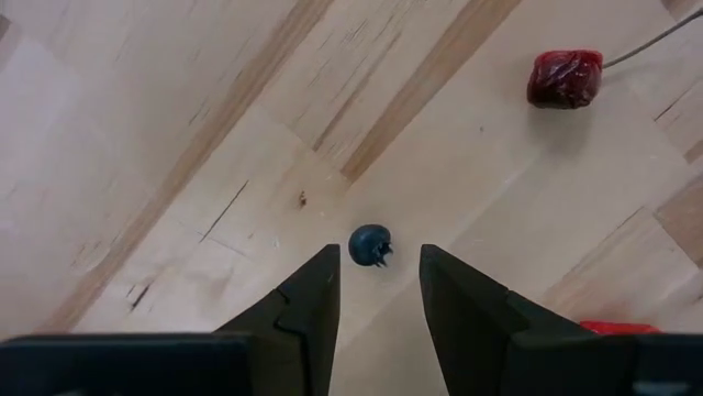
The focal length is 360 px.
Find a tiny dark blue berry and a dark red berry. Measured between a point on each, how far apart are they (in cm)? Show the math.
Tiny dark blue berry: pixel (370, 244), depth ≈ 12.3 cm
Dark red berry: pixel (566, 77), depth ≈ 10.4 cm
Difference in the image plane ≈ 7.7 cm
Depth difference = 12.3 - 10.4 = 1.9 cm
Total distance = √(difference in the image plane² + depth difference²) = √(7.7² + 1.9²) = 7.9 cm
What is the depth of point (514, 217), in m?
0.134
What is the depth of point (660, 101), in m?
0.124
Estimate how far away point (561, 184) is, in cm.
13.1
